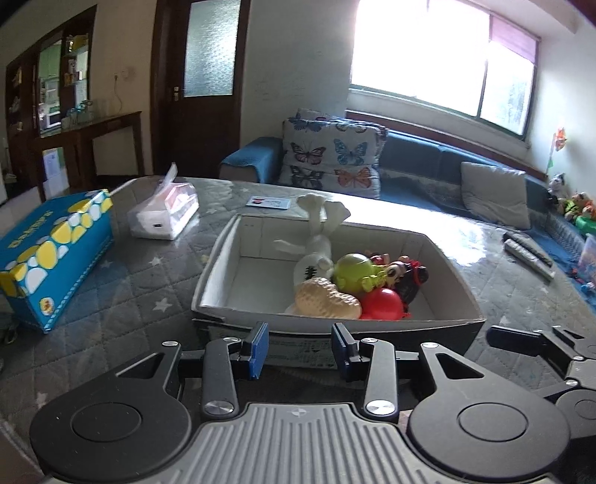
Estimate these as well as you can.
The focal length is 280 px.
what depth is the open cardboard box near (223,257) at
Report lengths in m.
Answer: 0.300 m
depth from camera for the soft tissue pack near (164,215)
Report lengths in m.
Answer: 0.398 m
By how much does the camera's distance to the sofa near (428,167) exceed its distance to the red toy near (382,303) in m?
Answer: 1.479 m
